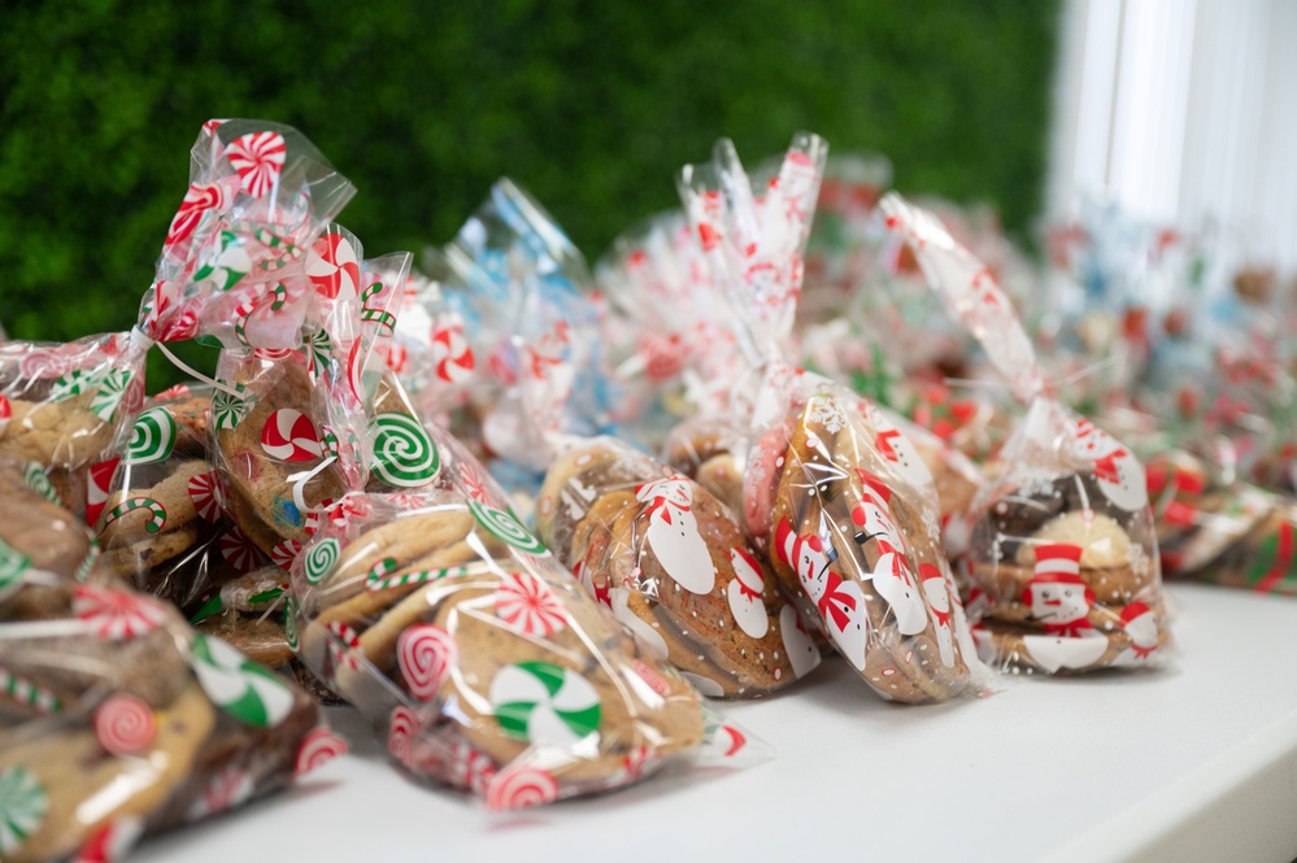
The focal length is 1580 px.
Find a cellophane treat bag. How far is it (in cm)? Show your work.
Pixel: (827, 452)
Endpoints: (718, 144), (917, 701)
Span in the image = √((917 - 718)² + (701 - 144)²) = 591 px
Physical span ≈ 22.5 cm
Depth = focal length × physical span / span in the image = 1580 × 22.5 / 591 = 60.2 cm
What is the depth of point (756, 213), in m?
0.68
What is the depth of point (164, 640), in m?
0.47
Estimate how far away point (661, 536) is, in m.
0.58
